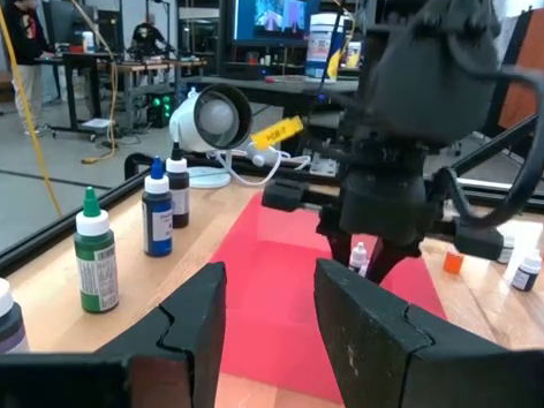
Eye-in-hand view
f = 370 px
Should the end effector go left or right so it's aligned with the green-capped bottle? Answer in a sentence. I'm going with left.
How far does the green-capped bottle lie from the point of view of this shot? A rough figure will do. Answer in a sentence. The depth is 319 mm.
